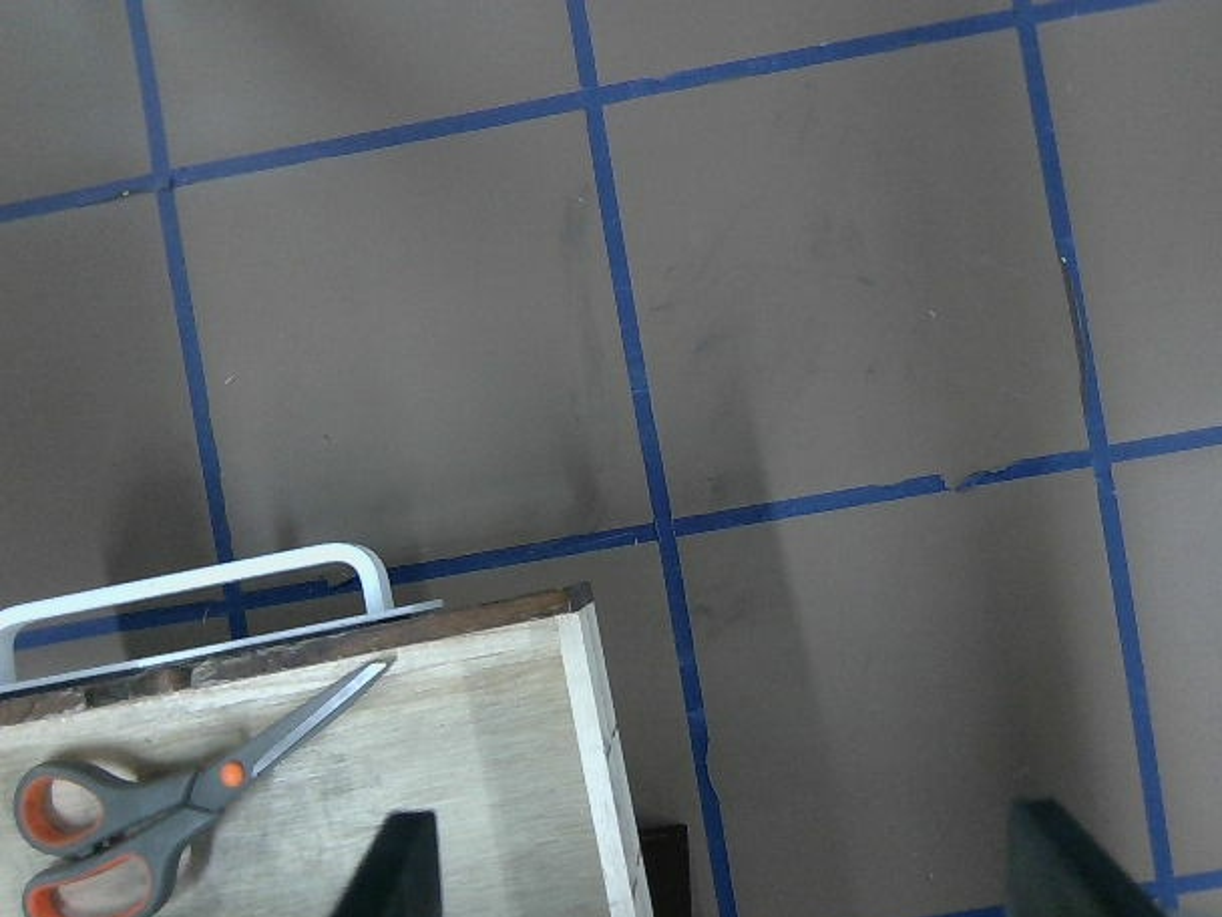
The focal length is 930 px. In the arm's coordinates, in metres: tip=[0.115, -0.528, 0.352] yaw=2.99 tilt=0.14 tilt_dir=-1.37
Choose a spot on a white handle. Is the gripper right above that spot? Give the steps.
White handle: pixel (376, 594)
Going straight down, the gripper lands at: (702, 611)
Error right in the picture ≈ -0.130 m
Error up in the picture ≈ 0.024 m
Picture right, in the arm's axes = (cos(yaw), sin(yaw)) = (cos(2.99), sin(2.99)) = (-0.989, 0.151)
Picture up, in the arm's axes = (-sin(yaw), cos(yaw)) = (-0.151, -0.989)
Move = error right × picture right + error up × picture up = -0.130 × (-0.989, 0.151) + 0.024 × (-0.151, -0.989) = (0.125, -0.043) m
New position = tip + move = (0.115, -0.528) + (0.125, -0.043) = (0.240, -0.571) m
Length of the move = √(0.125² + (-0.043)²) = 0.132 m
Lined up (within 0.02 m)? 0.132 ≥ 0.02, so no
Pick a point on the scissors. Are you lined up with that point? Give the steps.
Scissors: pixel (113, 883)
Going straight down, the gripper lands at: (702, 611)
Error right in the picture ≈ -0.250 m
Error up in the picture ≈ -0.099 m
Picture right, in the arm's axes = (cos(yaw), sin(yaw)) = (cos(2.99), sin(2.99)) = (-0.989, 0.151)
Picture up, in the arm's axes = (-sin(yaw), cos(yaw)) = (-0.151, -0.989)
Move = error right × picture right + error up × picture up = -0.250 × (-0.989, 0.151) + (-0.099) × (-0.151, -0.989) = (0.262, 0.060) m
New position = tip + move = (0.115, -0.528) + (0.262, 0.060) = (0.377, -0.468) m
Length of the move = √(0.262² + 0.060²) = 0.269 m
Lined up (within 0.02 m)? 0.269 ≥ 0.02, so no
